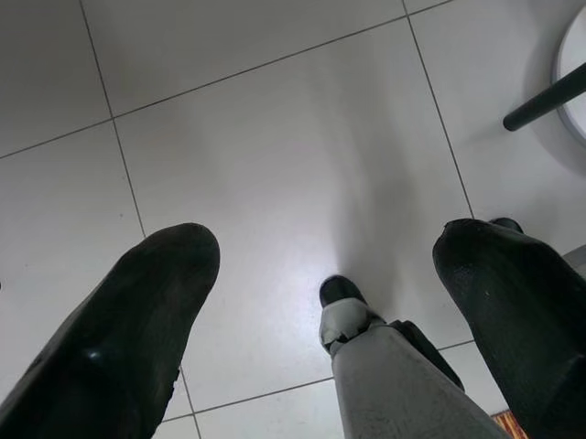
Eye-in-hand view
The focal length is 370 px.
depth of point (32, 150) (mm): 692
depth of point (124, 168) (mm): 675
depth of point (246, 322) (mm): 646
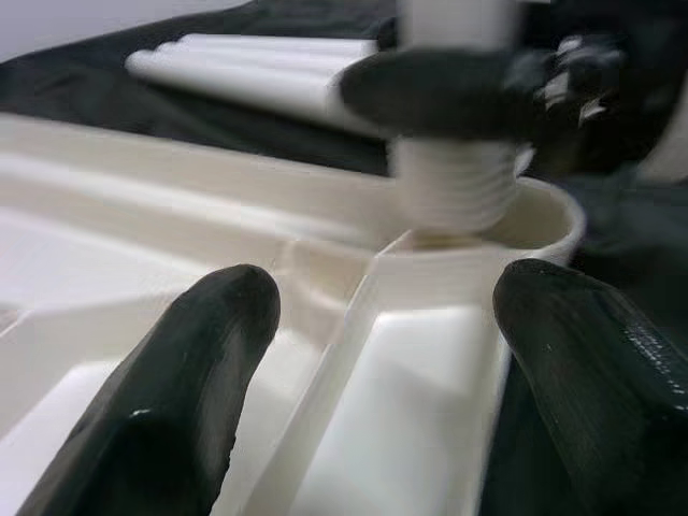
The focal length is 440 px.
depth of point (450, 186) (mm): 126
depth of point (228, 349) (mm): 71
depth of point (212, 463) (mm): 64
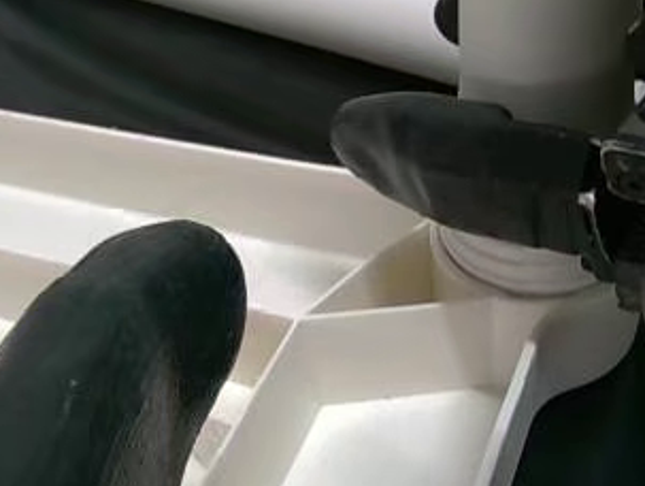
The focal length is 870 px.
depth of point (537, 209) (mm): 142
depth of point (175, 28) (mm): 377
depth of point (194, 188) (mm): 251
